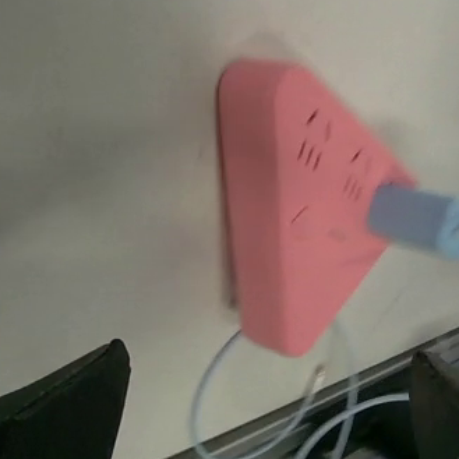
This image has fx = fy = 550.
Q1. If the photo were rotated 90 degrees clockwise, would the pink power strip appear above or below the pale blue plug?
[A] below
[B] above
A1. [B]

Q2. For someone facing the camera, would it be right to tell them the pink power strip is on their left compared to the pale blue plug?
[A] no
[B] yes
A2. [A]

